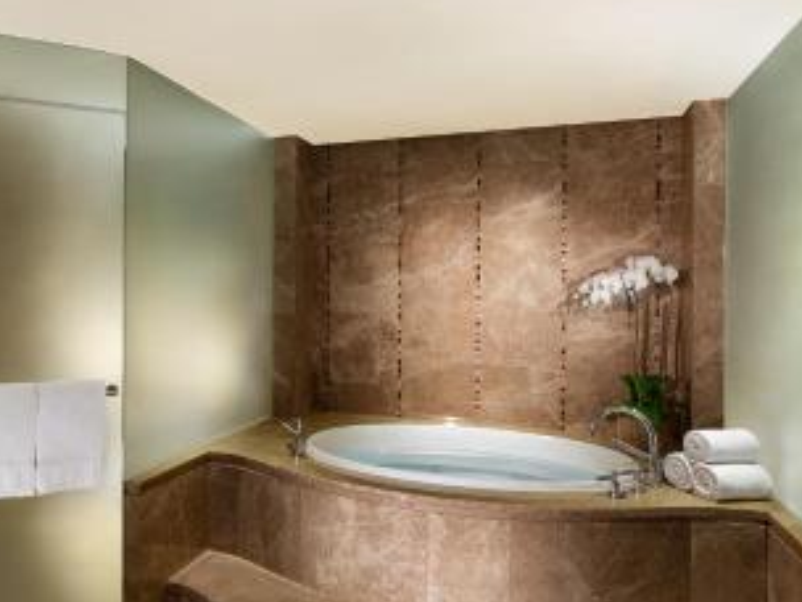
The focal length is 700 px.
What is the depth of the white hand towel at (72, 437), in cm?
245.3
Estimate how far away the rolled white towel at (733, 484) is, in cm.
240.4
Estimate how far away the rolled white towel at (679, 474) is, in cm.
260.5
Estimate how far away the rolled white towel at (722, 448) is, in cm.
251.4
